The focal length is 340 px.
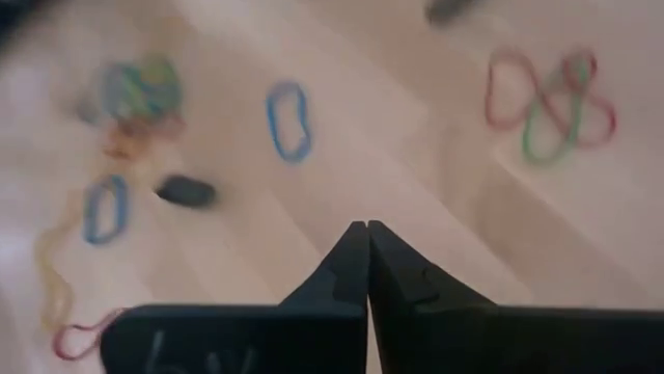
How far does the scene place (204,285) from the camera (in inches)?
11.10

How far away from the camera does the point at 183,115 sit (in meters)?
0.333

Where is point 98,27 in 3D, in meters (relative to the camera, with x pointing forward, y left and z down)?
(0.405, 0.282, -0.191)

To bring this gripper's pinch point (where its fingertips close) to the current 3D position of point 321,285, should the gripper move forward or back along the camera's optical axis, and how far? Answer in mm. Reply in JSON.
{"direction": "back", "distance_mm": 43}

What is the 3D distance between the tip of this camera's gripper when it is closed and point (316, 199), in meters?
0.165

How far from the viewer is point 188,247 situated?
0.295 m

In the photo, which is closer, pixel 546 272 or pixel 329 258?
pixel 329 258

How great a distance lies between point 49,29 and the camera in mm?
431

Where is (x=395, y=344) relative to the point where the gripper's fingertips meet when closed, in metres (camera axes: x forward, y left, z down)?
(-0.039, -0.003, 0.015)

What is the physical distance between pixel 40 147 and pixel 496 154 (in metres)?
0.473

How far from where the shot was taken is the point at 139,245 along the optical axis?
310mm

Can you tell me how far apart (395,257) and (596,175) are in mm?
214

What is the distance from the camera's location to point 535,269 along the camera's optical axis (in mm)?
218

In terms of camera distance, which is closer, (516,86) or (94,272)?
(516,86)

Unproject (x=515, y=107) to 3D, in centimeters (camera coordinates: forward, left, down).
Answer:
(24.5, -13.5, -5.7)

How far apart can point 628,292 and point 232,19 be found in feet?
1.290

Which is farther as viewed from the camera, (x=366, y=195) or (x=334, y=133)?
(x=334, y=133)

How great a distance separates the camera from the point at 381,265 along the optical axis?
7.9cm

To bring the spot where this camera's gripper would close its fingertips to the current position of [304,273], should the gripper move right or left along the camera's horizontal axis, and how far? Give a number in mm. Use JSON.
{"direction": "left", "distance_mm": 31}

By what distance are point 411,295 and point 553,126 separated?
0.231m

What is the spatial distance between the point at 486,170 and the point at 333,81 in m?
0.145

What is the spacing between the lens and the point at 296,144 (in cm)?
28.9

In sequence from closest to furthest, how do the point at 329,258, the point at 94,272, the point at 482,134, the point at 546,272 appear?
the point at 329,258, the point at 546,272, the point at 482,134, the point at 94,272

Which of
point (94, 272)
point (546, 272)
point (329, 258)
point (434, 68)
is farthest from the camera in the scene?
point (94, 272)

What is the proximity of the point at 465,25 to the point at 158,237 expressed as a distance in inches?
12.67

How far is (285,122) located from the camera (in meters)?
0.298

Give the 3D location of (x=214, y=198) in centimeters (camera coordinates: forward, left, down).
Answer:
(30.0, 10.4, 1.2)
